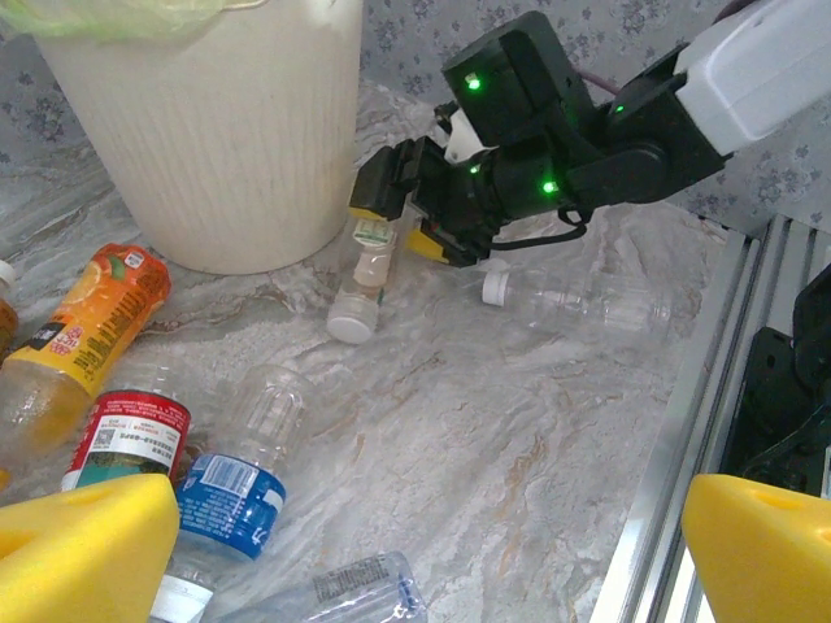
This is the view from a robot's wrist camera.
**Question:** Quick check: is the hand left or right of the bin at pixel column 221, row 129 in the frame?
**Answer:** Right

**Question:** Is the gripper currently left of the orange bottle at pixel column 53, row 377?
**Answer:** Nope

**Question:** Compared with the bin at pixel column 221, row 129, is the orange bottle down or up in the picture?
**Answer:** Down

